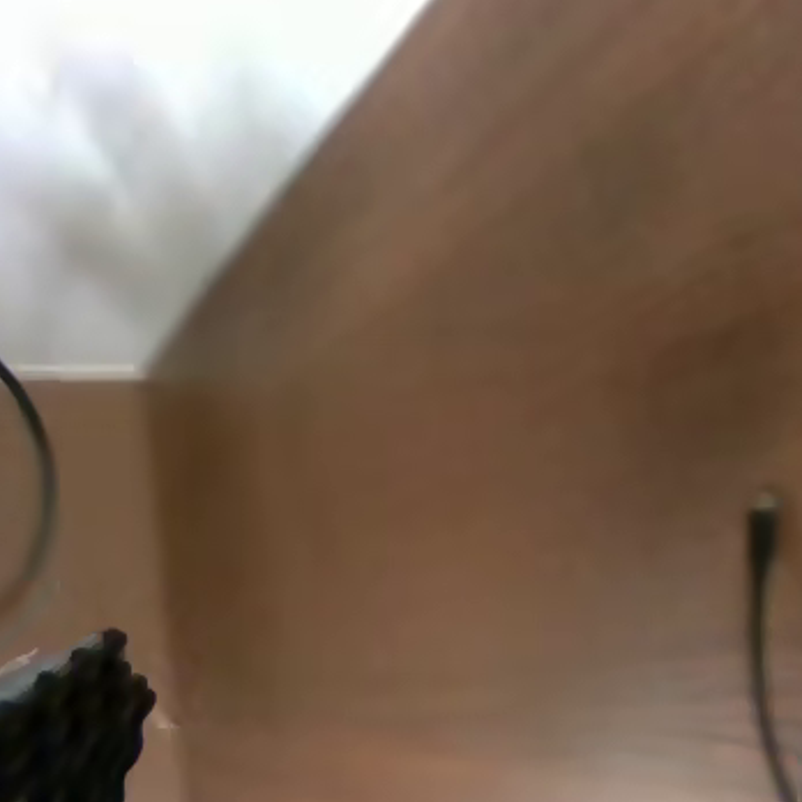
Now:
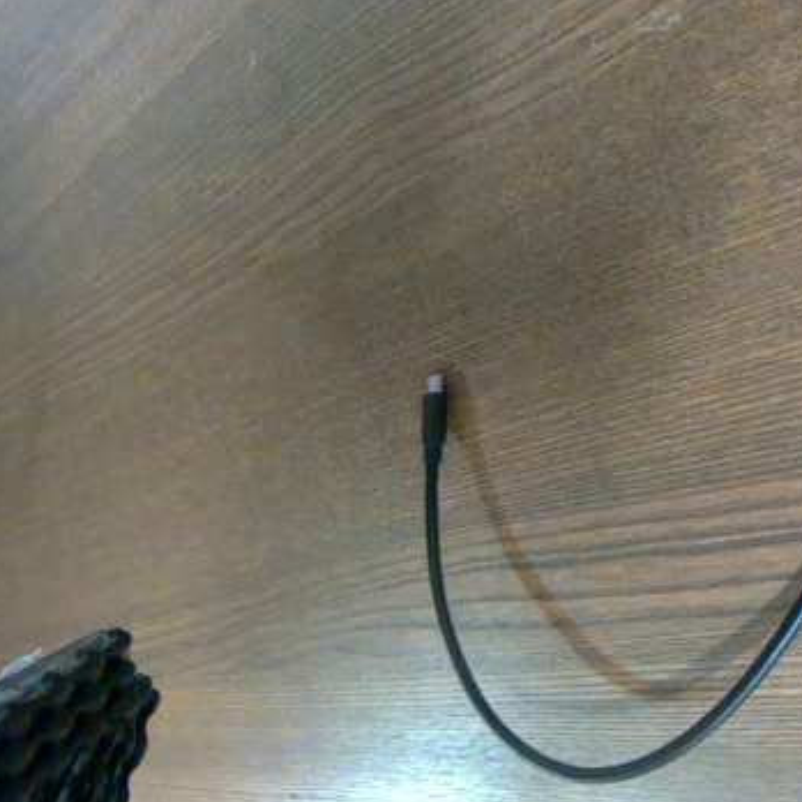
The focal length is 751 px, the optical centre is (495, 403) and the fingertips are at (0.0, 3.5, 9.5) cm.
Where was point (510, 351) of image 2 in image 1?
out of view
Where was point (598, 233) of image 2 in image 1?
out of view
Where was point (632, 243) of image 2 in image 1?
out of view
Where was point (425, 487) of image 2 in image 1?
[746, 597]
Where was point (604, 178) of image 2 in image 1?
out of view
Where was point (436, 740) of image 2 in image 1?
out of view
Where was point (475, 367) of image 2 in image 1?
out of view
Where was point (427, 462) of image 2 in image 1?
[750, 575]
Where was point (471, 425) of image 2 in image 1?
out of view
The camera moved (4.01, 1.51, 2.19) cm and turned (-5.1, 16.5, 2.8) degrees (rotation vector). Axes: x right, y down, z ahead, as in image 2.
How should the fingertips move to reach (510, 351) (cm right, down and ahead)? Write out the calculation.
Same point in image 1: out of view, so can't triangulate
Depth ≈ 25.6 cm
Right of the camera = (x - centre x) · depth / focal length = (510 - 495) · 25.6 / 751 = 0.5 cm
Down from the camera = (y - centre y) · depth / focal length = (351 - 403) · 25.6 / 751 = -1.8 cm
Offset = (right, down, depth) - fingertips = (0.5, -1.8, 25.6) - (0.0, 3.5, 9.5) = (0.5, -5.3, 16.1) cm
Between the fingers? no
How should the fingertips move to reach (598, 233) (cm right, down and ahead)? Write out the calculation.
Same point in image 1: out of view, so can't triangulate
Depth ≈ 23.3 cm
Right of the camera = (x - centre x) · depth / focal length = (598 - 495) · 23.3 / 751 = 3.2 cm
Down from the camera = (y - centre y) · depth / focal length = (233 - 403) · 23.3 / 751 = -5.3 cm
Offset = (right, down, depth) - fingertips = (3.2, -5.3, 23.3) - (0.0, 3.5, 9.5) = (3.2, -8.8, 13.8) cm
Between the fingers? no
